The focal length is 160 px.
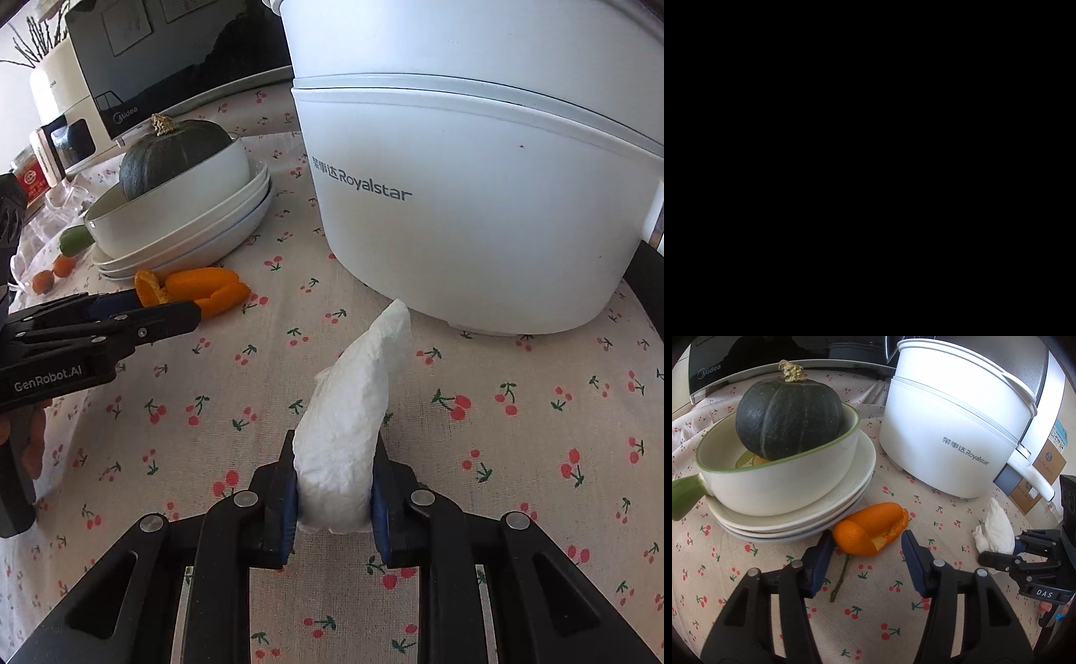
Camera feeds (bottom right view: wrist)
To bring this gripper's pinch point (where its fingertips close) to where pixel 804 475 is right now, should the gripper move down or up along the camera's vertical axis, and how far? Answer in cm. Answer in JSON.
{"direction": "up", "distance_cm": 4.5}

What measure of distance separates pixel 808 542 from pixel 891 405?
18.5 centimetres

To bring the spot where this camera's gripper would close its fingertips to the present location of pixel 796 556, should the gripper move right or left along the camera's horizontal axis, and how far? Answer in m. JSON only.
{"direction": "left", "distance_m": 0.056}

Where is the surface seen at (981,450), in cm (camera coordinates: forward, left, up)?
(12.8, -12.2, 4.8)

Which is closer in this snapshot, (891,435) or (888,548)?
(888,548)

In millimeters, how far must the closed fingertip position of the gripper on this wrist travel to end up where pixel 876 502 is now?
42

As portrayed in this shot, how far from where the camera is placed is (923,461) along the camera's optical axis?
0.169 m

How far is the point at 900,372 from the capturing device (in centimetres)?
14.8

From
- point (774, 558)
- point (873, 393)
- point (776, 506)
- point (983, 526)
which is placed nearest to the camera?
point (776, 506)

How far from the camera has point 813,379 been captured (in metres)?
0.199

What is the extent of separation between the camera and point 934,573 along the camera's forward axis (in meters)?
0.071

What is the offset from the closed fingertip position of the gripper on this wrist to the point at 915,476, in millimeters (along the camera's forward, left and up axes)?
(56, -61, 57)

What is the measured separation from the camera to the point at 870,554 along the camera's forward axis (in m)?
0.107

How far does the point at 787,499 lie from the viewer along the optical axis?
3.15 inches

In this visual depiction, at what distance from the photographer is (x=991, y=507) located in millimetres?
141

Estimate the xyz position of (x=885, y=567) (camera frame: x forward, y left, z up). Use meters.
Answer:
(0.116, -0.015, -0.059)

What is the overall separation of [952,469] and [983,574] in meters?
0.125

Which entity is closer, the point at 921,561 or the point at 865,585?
the point at 921,561

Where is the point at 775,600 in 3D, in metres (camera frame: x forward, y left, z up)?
(0.080, 0.067, -0.078)

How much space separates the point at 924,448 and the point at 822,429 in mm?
113

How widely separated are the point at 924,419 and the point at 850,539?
5.40 inches

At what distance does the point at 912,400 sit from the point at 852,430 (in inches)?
3.79

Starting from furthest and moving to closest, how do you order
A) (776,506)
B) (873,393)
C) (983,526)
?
(873,393)
(983,526)
(776,506)

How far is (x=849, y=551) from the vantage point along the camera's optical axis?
0.326ft

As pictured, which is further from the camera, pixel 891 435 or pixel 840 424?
pixel 891 435

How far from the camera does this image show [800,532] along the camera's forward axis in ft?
0.286

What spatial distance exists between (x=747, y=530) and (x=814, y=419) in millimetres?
83
